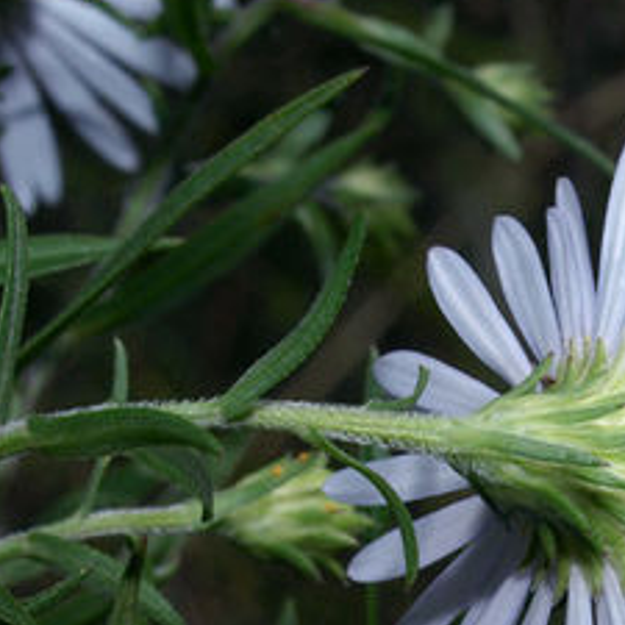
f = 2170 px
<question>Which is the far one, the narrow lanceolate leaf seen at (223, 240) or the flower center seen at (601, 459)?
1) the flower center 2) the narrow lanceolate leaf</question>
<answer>2) the narrow lanceolate leaf</answer>
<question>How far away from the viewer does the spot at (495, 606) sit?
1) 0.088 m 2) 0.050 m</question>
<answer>1) 0.088 m</answer>
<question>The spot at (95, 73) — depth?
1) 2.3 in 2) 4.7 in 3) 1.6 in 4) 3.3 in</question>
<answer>2) 4.7 in</answer>
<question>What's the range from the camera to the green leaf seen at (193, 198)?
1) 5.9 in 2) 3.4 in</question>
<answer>2) 3.4 in</answer>
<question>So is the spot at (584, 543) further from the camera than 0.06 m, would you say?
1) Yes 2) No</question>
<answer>1) Yes</answer>
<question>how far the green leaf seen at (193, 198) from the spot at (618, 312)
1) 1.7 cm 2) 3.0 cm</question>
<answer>1) 1.7 cm</answer>
